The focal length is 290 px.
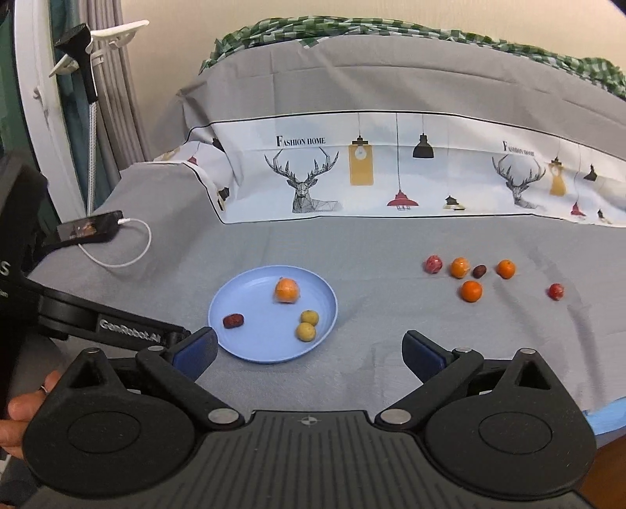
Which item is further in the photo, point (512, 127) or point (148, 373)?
point (512, 127)

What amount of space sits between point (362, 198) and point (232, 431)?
2.352 ft

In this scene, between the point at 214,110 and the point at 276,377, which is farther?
the point at 214,110

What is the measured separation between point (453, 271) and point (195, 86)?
0.813m

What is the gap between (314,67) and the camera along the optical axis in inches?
25.12

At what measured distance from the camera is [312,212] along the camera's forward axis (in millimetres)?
705

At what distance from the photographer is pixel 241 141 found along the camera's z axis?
0.713m

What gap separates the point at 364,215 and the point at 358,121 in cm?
24.8

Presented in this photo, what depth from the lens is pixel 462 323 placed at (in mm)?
409

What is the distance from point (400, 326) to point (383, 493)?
0.407m

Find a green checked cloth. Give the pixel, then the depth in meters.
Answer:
[391, 32], 0.599 meters

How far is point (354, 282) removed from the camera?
0.508 m

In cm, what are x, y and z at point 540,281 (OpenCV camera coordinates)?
(45.1, 3.6, 44.4)

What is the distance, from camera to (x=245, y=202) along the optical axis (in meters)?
0.745

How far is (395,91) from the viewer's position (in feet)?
2.063

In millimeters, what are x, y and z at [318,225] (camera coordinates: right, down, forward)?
(17, -86, 661)

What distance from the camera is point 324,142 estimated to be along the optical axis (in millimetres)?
721

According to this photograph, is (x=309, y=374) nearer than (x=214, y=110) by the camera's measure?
Yes
